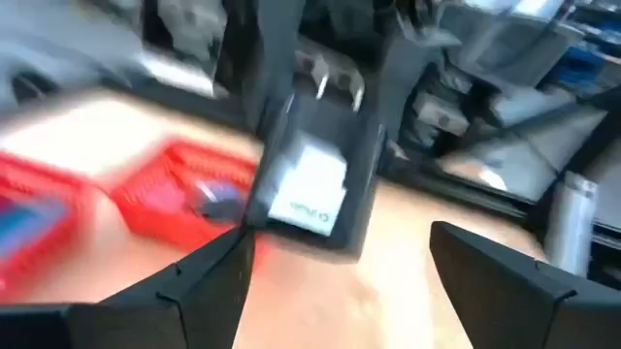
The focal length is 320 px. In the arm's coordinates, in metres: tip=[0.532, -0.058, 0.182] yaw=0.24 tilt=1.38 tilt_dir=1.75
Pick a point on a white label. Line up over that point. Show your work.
White label: at (310, 198)
Where the gripper would land: (342, 232)
Error right in the picture ≈ -0.015 m
Error up in the picture ≈ -0.001 m
Picture right, in the arm's axes = (cos(yaw), sin(yaw)) = (cos(0.24), sin(0.24)) = (0.971, 0.238)
Picture up, in the arm's axes = (-sin(yaw), cos(yaw)) = (-0.238, 0.971)
Move = error right · picture right + error up · picture up = -0.015 · (0.971, 0.238) + (-0.001) · (-0.238, 0.971) = (-0.014, -0.005) m
Goal = tip + move = (0.532, -0.058) + (-0.014, -0.005) = (0.518, -0.063) m
Distance to move = √((-0.014)² + (-0.005)²) = 0.015 m
Lined up already (within 0.02 m)? 0.015 < 0.02, so yes
